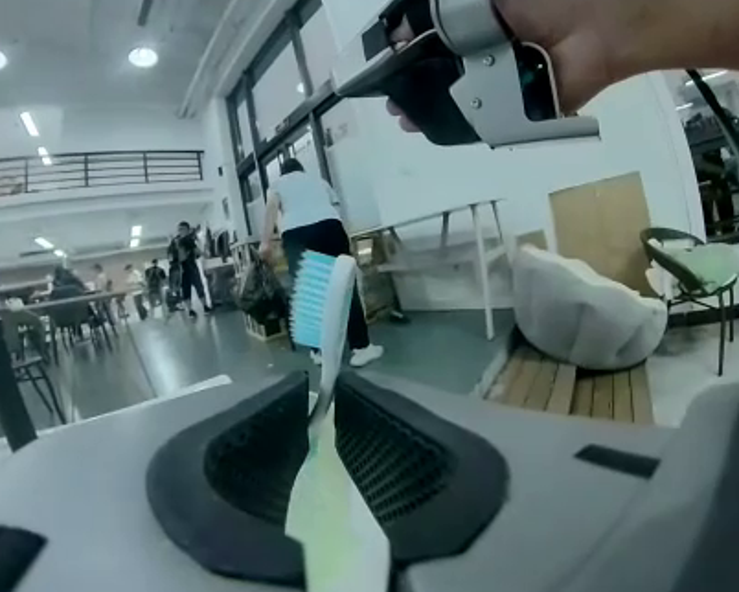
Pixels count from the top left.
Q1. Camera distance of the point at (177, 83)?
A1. I'd estimate 370 centimeters.

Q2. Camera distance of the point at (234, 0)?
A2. I'd estimate 219 centimeters.

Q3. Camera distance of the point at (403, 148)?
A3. I'd estimate 220 centimeters.

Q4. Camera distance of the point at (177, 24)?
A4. I'd estimate 242 centimeters.

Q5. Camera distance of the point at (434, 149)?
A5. I'd estimate 204 centimeters.

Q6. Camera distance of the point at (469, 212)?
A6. I'd estimate 201 centimeters.

